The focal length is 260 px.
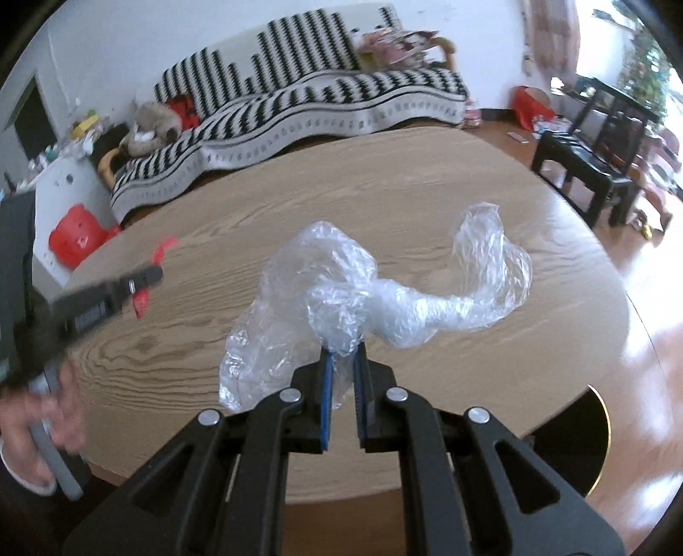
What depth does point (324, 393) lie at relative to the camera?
7.8 cm

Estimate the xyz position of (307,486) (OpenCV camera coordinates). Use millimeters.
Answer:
(-23, 142, 137)

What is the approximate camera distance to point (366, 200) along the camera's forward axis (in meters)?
0.319

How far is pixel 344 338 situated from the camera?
104 mm

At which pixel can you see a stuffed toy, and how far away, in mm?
(149, 124), 931 mm

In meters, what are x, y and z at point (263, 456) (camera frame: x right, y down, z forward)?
(-0.019, 0.043, 0.051)

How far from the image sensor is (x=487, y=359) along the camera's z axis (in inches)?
6.61

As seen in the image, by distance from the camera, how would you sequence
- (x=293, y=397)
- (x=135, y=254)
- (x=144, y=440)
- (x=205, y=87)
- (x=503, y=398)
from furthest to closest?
(x=205, y=87) → (x=135, y=254) → (x=144, y=440) → (x=503, y=398) → (x=293, y=397)

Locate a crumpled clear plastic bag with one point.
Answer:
[342,291]

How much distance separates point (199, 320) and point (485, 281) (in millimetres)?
265

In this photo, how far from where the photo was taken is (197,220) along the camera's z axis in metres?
0.394

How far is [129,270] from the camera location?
1.188ft

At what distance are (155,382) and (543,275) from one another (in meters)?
0.408

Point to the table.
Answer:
(427, 206)

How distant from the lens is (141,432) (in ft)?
0.569

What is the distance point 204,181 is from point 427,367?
104.4cm

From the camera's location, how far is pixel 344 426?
16.1 cm

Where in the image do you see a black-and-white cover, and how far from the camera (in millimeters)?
(320,99), 775 millimeters

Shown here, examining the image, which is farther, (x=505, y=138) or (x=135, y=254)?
(x=505, y=138)

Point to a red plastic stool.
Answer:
[77, 240]

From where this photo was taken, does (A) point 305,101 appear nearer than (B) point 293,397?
No

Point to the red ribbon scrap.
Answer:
(168,243)
